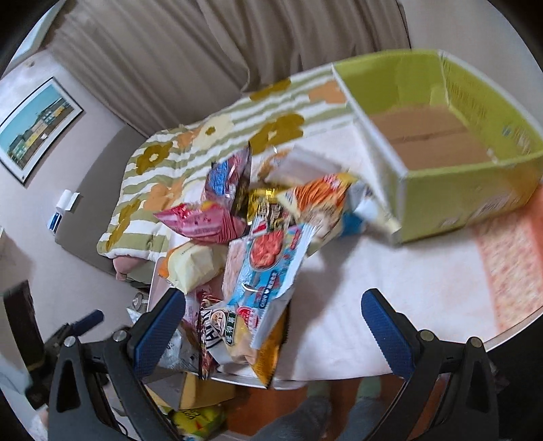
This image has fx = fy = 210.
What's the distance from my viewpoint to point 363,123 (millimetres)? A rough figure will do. 167 mm
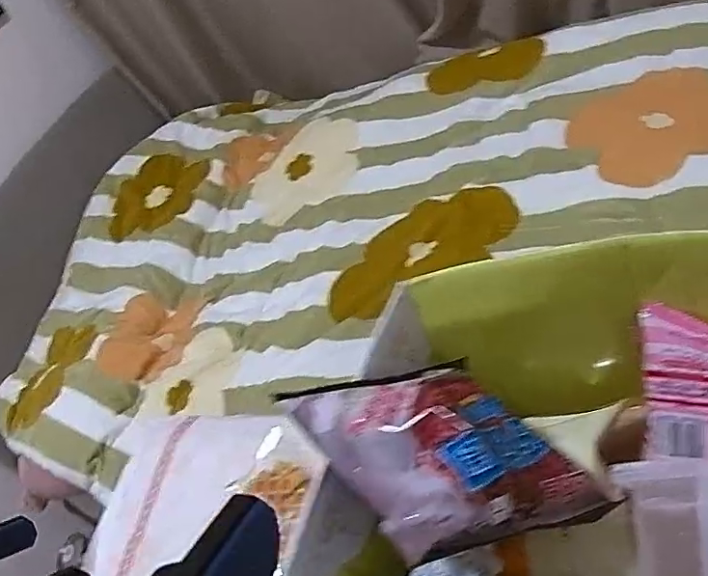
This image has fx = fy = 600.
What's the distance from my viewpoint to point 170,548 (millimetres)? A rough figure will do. 477 mm
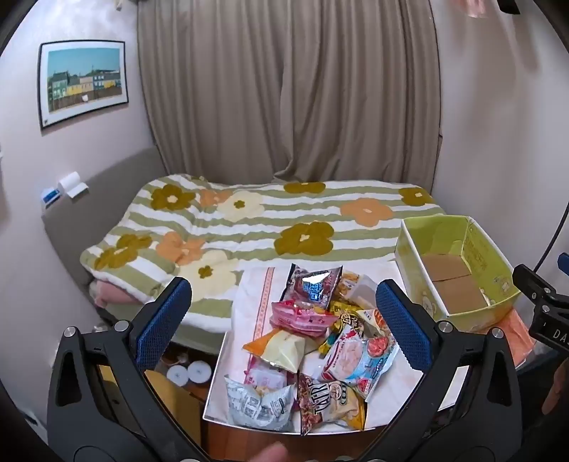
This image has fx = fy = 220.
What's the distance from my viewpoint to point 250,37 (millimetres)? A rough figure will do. 1096 mm
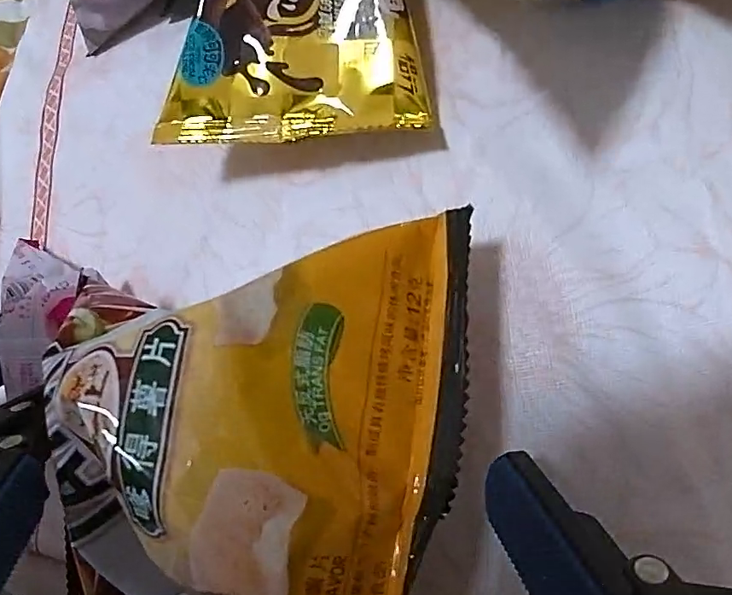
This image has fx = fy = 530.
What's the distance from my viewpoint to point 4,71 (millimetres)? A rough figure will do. 663 mm
